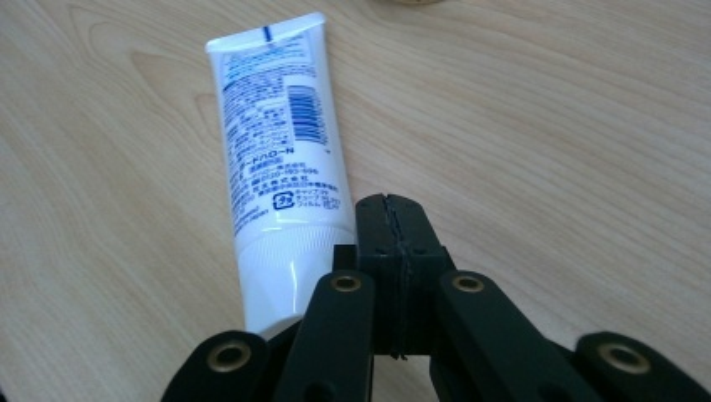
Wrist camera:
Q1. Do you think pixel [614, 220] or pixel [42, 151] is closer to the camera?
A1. pixel [614, 220]

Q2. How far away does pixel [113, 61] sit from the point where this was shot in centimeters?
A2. 20.0

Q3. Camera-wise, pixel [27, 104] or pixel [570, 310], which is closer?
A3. pixel [570, 310]

